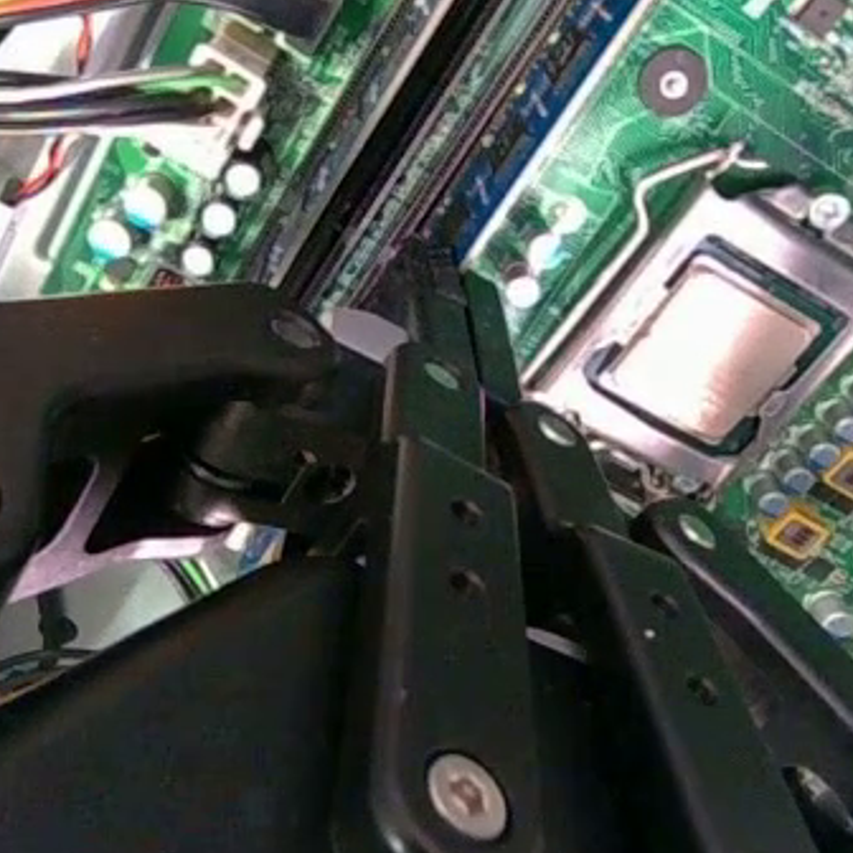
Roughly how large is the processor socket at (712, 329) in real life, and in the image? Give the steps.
Actual size ~ 5.6 cm
Edge pixels: (609, 444), (803, 229)
Size in pixels = sqrt((803 - 609)**2 + (444 - 229)**2) = 290 px
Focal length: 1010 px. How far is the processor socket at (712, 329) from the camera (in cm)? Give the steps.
Distance from the camera = focal length * actual size / size in pixels = 1010 * 5.6 / 290 = 19.5 cm
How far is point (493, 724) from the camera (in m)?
0.073
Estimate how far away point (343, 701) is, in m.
0.077
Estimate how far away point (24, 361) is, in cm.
9.2
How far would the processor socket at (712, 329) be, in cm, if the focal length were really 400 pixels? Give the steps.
Distance from the camera = focal length * actual size / size in pixels = 400 * 5.6 / 290 = 7.7 cm
